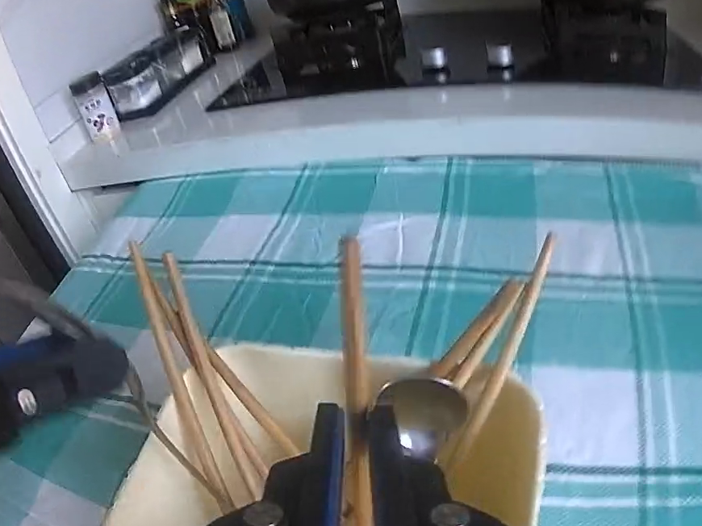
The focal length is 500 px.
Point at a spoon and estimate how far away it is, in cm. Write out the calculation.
Position in the image: (432, 407)
Edge pixels: (386, 384), (452, 435)
Span in pixels = sqrt((452 - 386)**2 + (435 - 384)**2) = 83 px
Actual span ~ 3.0 cm
Depth = focal length * actual span / span in pixels = 500 * 3.0 / 83 = 18.1 cm
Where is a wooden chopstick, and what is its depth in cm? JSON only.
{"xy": [473, 422], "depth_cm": 16.8}
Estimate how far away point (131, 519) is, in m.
0.179
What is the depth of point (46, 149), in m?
0.652
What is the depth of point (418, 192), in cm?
50.7
